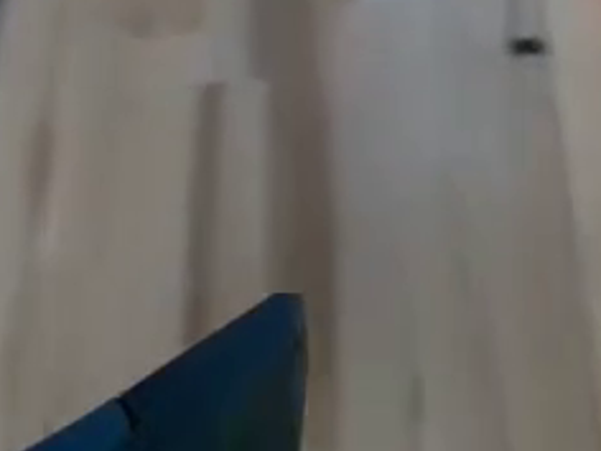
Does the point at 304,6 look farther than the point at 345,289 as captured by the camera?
Yes

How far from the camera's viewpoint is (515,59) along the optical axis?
19.40 inches

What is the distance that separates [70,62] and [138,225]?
129mm

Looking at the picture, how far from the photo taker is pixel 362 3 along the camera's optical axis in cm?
52.8

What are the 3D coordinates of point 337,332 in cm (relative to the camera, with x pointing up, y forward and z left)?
(-5.8, 45.7, -2.2)

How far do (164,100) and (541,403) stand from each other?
11.48 inches

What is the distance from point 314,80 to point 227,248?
0.12 metres

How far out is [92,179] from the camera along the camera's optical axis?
1.708 ft

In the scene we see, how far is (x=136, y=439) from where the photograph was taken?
0.07 metres

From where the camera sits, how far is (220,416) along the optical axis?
0.246 feet

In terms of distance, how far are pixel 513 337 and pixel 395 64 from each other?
18.4 centimetres

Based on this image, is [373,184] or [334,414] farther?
[373,184]

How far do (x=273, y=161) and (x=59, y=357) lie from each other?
161 mm

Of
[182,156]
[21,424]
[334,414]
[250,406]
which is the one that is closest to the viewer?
[250,406]

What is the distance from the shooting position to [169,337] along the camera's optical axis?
476 mm

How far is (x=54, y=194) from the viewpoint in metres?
0.52

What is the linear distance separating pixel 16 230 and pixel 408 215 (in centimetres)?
23.3

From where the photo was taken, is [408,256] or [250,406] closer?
[250,406]

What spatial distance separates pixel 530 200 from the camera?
0.46 meters

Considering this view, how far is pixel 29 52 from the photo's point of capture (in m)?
0.56

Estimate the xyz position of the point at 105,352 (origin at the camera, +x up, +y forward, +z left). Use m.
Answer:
(-0.069, 0.479, 0.105)

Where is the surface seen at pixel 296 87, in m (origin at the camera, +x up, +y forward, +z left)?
(0.086, 0.516, 0.001)

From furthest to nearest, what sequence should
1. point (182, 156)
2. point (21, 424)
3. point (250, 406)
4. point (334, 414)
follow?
point (182, 156) → point (21, 424) → point (334, 414) → point (250, 406)
